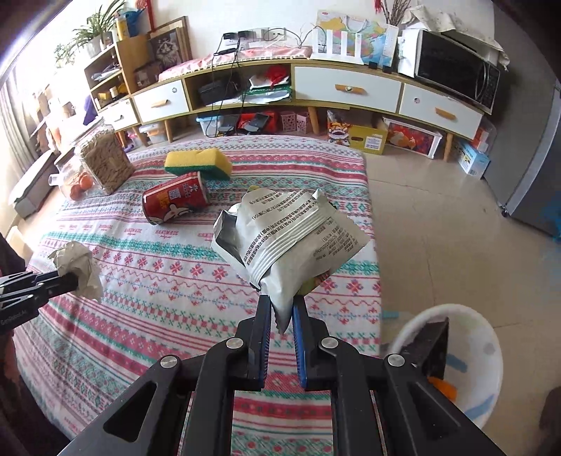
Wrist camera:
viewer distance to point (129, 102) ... 80.3cm
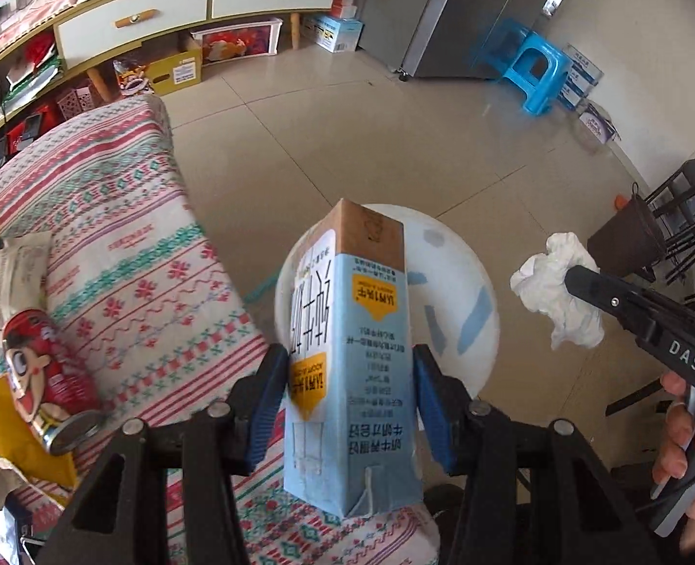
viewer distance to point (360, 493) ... 7.4cm
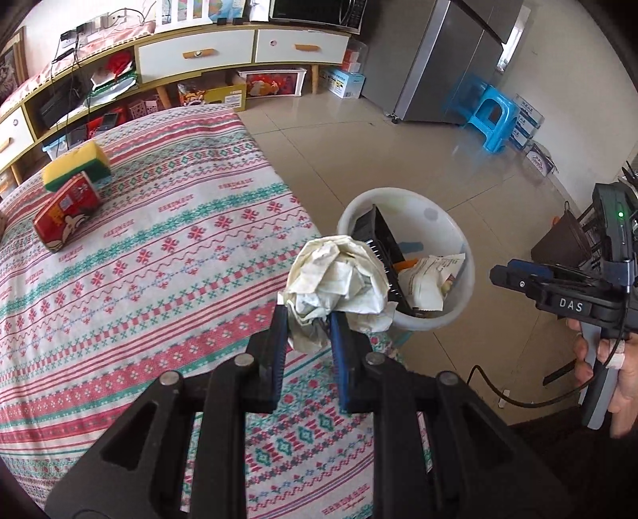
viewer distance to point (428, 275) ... 24.8cm
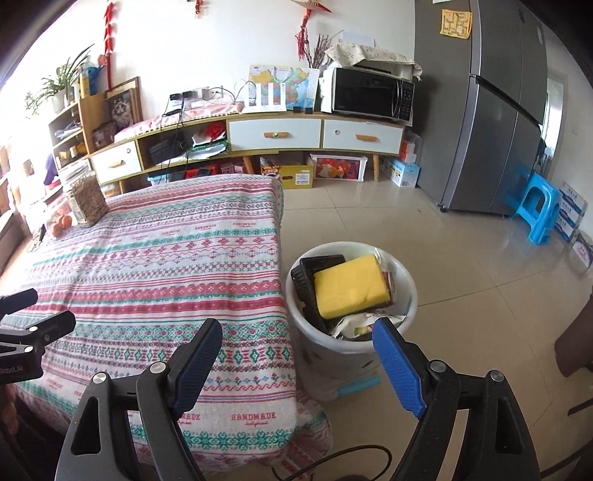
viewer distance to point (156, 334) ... 22.2cm
